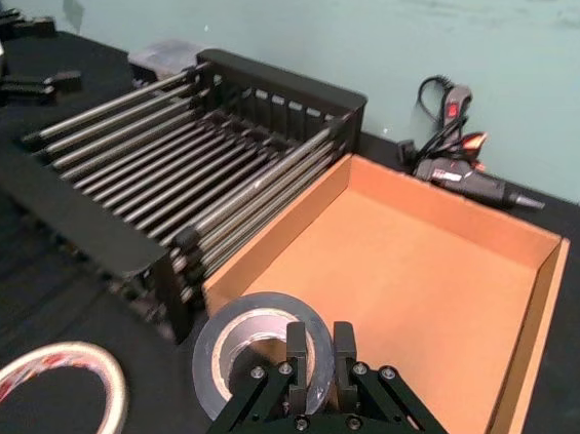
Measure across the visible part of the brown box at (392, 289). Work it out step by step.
Real size ≈ 20.2 cm
Endpoints: (259, 234), (542, 351)
Apparent size = √((542 − 259)² + (351 − 234)²) = 306 px
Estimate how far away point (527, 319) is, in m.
0.30
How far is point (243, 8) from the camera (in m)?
0.52
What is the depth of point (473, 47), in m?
0.39
